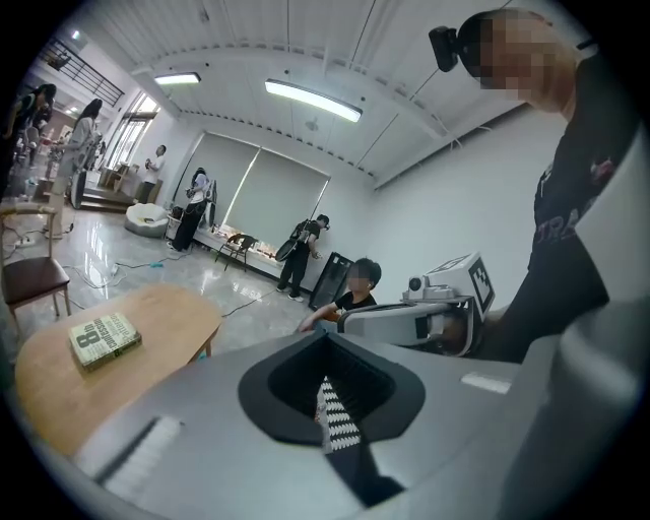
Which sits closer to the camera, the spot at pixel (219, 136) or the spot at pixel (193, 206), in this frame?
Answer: That would be the spot at pixel (193, 206).
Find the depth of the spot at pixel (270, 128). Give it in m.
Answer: 2.64 metres, roughly.
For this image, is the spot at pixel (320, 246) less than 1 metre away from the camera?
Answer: No.
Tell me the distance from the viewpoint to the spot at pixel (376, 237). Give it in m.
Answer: I'd estimate 2.78 metres.
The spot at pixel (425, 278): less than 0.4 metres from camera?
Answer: Yes.
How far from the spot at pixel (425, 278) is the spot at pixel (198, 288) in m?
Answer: Looks like 2.16 metres.
